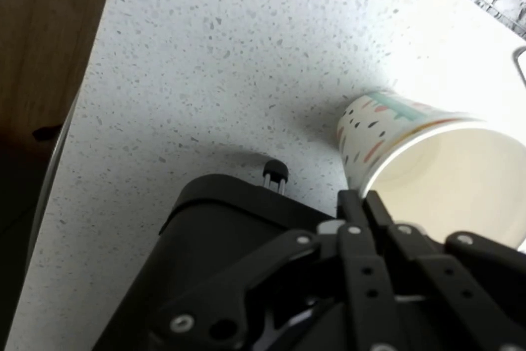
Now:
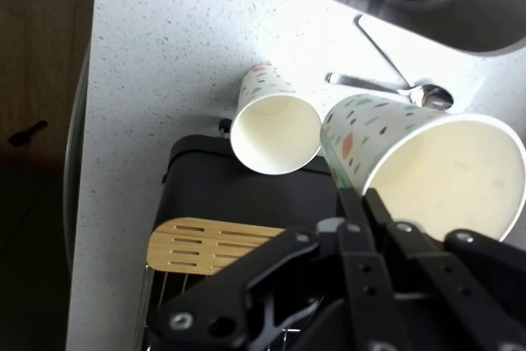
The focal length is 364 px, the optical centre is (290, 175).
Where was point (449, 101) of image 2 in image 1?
out of view
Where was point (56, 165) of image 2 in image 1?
hidden
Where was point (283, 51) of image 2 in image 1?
[390, 78]
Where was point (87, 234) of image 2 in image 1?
[42, 277]
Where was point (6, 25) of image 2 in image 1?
[64, 18]
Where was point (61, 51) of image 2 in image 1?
hidden
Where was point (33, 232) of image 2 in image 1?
[21, 237]
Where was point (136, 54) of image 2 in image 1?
[168, 36]
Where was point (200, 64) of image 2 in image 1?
[259, 71]
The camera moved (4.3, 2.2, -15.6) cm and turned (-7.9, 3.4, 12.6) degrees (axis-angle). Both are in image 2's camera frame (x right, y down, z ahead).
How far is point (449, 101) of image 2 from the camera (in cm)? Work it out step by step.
Match in image 1: out of view, so can't triangulate
Depth by eye: about 44.7 cm
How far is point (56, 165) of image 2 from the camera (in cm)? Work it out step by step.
Match in image 1: hidden, so can't triangulate
Depth by eye: about 149.6 cm
